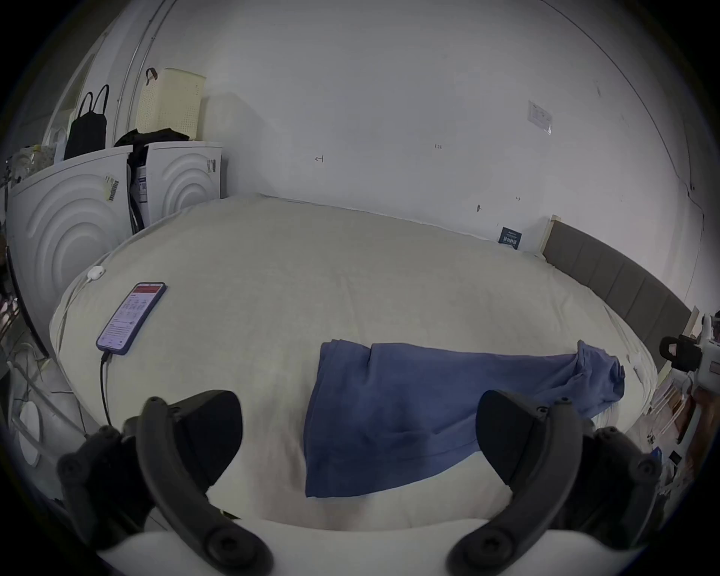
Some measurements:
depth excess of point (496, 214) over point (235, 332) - 0.88 m
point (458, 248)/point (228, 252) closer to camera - point (228, 252)
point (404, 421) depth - 0.19 m
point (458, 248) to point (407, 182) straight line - 0.56 m
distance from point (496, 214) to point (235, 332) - 1.45 m
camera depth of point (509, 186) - 1.03 m
